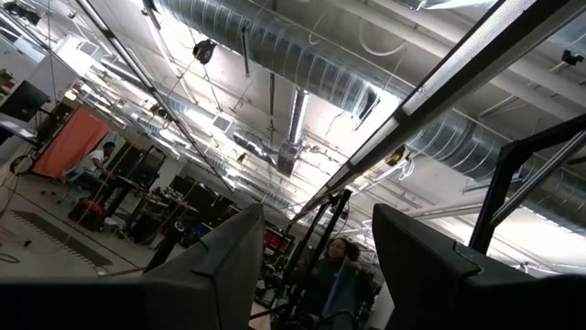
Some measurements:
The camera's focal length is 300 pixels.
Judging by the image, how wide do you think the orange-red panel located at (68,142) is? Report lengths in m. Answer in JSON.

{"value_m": 0.59}

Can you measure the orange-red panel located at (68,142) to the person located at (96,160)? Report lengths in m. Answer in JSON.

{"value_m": 0.58}

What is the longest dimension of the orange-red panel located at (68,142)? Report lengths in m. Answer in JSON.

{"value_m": 1.29}

